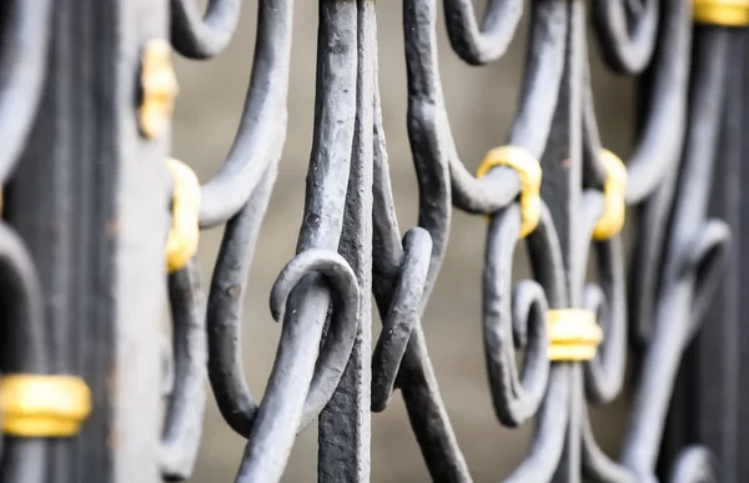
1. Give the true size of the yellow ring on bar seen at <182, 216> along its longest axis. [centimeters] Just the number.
4.8
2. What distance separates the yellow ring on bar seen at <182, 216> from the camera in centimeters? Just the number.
85.8
